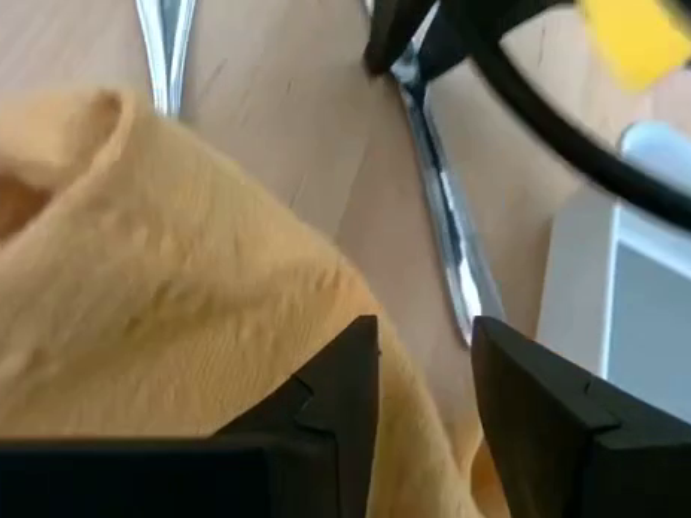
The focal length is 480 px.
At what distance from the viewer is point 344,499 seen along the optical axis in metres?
0.063

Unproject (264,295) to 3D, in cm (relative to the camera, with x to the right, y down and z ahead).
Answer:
(-2.0, 0.9, 12.3)

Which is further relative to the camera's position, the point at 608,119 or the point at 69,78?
the point at 608,119

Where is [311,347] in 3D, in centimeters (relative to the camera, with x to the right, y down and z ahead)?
(-0.8, 2.3, 12.6)

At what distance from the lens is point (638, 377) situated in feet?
0.617

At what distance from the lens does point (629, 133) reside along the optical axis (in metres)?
0.159

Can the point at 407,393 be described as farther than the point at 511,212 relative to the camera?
No

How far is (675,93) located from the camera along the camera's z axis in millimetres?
258

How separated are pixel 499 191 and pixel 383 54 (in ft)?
0.235

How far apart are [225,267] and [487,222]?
115 millimetres

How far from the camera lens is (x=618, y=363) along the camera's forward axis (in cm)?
18.7

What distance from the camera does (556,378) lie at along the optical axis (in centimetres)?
7.2

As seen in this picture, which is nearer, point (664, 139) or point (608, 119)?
point (664, 139)

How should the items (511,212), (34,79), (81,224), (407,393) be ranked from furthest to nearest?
1. (511,212)
2. (34,79)
3. (407,393)
4. (81,224)

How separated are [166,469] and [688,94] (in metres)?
0.328

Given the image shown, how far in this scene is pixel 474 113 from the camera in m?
0.205

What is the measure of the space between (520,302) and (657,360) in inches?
2.70

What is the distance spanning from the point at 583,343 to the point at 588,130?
5.06 inches

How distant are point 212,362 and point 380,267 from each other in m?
0.074

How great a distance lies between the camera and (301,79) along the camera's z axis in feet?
0.595

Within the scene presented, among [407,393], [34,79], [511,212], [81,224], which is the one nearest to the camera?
[81,224]

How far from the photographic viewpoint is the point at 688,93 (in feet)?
0.862

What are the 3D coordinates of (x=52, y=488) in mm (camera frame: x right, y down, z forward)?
(-21, 17, 37)
